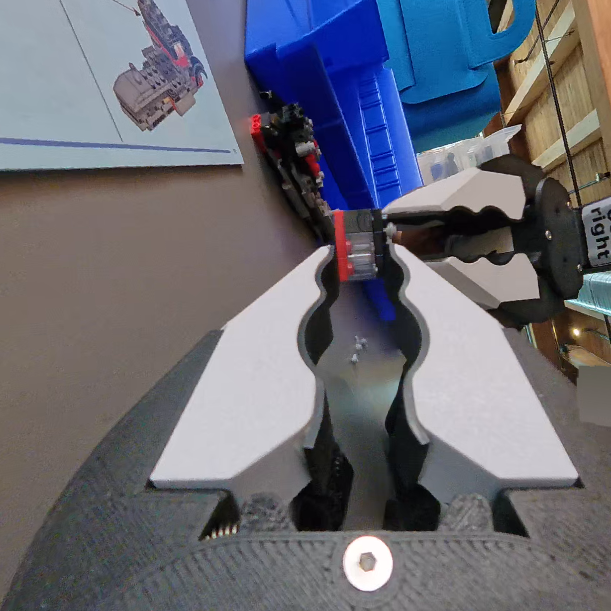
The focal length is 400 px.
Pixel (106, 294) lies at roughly 0.117 m from the camera.
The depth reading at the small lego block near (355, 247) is 0.135 m.
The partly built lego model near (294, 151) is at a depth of 0.260 m.
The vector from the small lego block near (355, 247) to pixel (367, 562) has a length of 0.099 m.
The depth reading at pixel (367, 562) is 0.053 m.
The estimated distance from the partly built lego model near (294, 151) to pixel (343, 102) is 0.303 m.
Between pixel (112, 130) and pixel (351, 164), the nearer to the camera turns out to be pixel (112, 130).
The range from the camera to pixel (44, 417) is 0.094 m.
